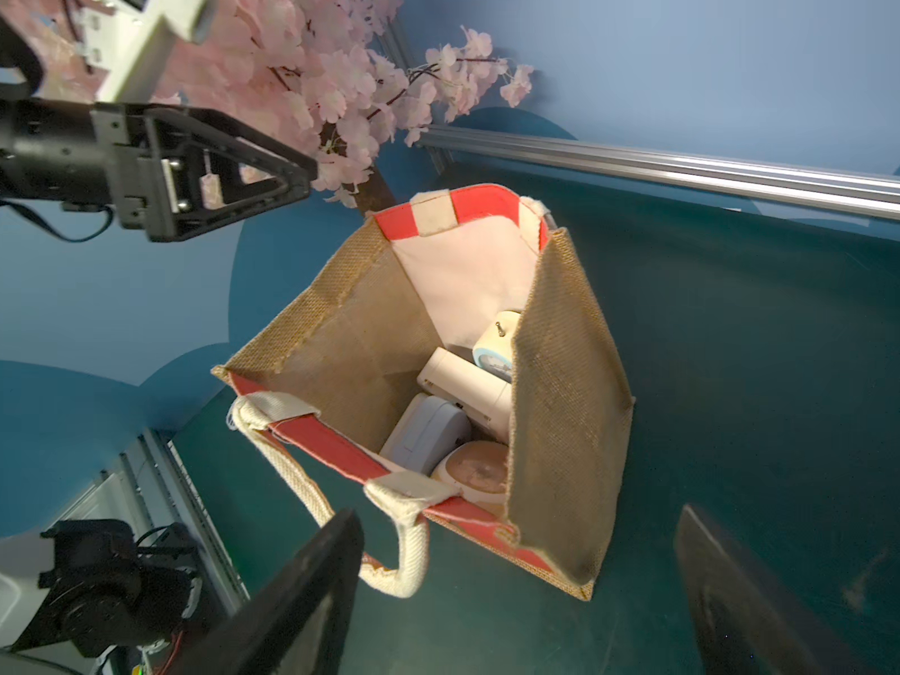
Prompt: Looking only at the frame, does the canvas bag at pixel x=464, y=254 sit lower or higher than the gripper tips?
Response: higher

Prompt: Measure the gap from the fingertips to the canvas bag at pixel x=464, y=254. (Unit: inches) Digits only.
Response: 12.1

